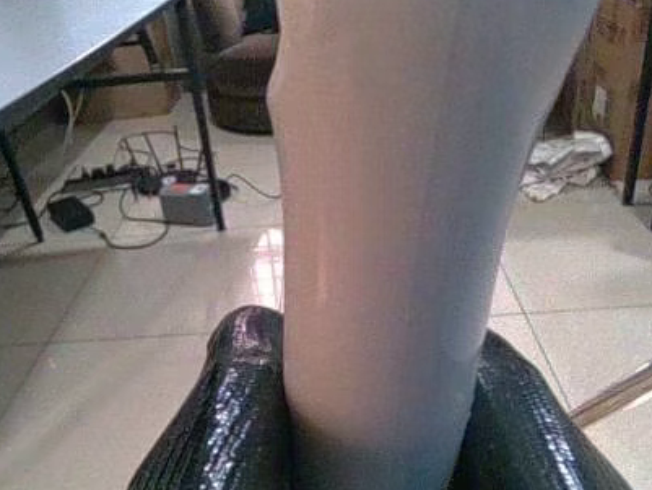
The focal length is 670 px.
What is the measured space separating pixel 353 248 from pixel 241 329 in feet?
0.08

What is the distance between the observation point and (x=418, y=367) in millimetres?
60

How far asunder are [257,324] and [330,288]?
0.73 inches

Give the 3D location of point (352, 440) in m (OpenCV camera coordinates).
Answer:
(0.003, 0.019, 0.064)

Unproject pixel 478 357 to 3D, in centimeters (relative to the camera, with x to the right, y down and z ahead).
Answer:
(1.5, 1.1, 6.6)

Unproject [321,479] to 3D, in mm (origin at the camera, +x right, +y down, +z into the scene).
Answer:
(-1, 25, 69)

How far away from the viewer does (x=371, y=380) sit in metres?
0.06

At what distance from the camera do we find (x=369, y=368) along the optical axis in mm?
60

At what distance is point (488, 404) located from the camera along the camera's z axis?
0.07 m

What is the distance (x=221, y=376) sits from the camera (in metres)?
0.07

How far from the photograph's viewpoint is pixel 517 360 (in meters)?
0.07

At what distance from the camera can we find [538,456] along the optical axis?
0.196 ft

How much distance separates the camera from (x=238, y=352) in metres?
0.07

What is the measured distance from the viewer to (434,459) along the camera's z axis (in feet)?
0.22
